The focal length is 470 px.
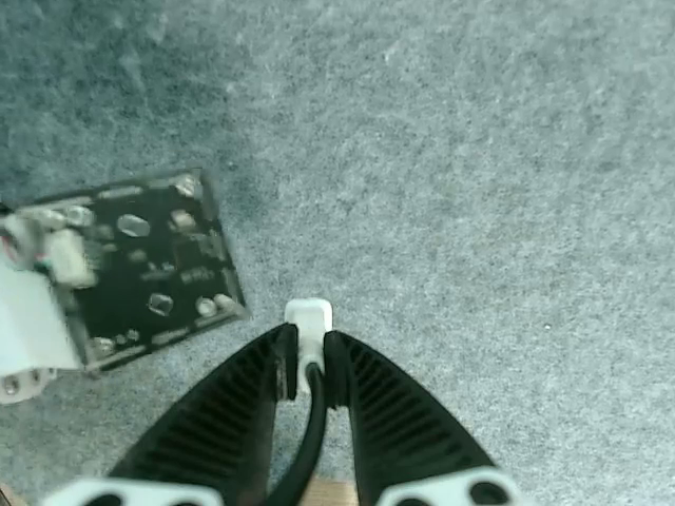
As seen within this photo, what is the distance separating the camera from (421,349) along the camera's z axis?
0.715ft

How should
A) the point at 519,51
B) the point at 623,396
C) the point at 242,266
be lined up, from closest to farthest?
the point at 519,51 → the point at 242,266 → the point at 623,396

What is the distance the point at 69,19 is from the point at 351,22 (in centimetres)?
10.6

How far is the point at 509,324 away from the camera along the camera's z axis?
0.707 feet

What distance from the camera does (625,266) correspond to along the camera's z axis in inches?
8.21

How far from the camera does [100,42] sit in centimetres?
18.0

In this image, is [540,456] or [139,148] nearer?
[139,148]

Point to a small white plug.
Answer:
(308, 315)

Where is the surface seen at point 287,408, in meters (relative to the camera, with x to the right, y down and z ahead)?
(-0.029, 0.073, 0.225)

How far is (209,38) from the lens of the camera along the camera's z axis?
18.0cm

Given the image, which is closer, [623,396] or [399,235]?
[399,235]

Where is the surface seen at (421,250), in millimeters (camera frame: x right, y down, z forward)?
(31, -1, 205)

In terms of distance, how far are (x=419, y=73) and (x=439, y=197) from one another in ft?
0.163

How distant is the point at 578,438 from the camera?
0.231 metres

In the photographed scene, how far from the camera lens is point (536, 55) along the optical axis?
185 mm

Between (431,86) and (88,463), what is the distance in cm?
23.5

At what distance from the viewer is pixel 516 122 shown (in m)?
0.191

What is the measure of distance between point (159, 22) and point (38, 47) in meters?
0.048
